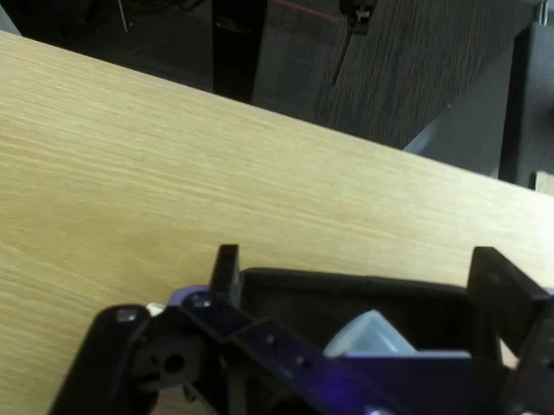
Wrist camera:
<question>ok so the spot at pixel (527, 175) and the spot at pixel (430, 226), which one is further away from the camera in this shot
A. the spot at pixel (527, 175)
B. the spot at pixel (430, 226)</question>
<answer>A</answer>
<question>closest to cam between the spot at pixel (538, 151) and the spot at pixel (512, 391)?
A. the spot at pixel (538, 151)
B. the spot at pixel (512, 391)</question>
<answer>B</answer>
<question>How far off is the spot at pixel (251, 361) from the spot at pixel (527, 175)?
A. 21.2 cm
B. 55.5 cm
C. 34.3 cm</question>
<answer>B</answer>
